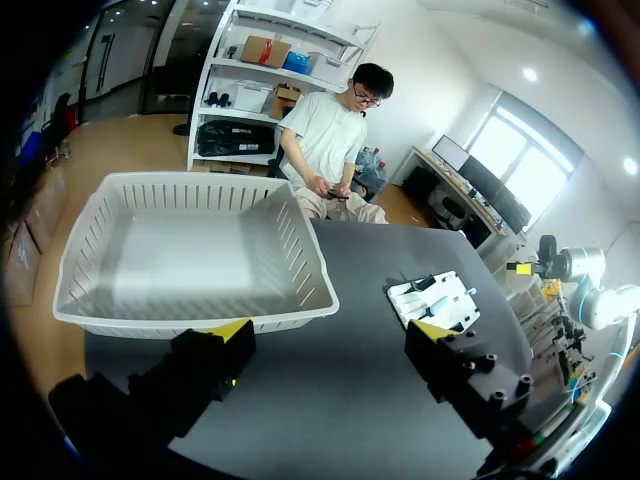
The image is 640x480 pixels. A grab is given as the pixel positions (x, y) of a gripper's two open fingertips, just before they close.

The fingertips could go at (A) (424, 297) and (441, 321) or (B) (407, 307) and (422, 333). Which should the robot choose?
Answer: A

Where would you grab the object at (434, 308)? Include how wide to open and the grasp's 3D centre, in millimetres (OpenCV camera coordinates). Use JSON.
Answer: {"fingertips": [[426, 302], [437, 319]], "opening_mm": 42, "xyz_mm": [200, 129, 362]}

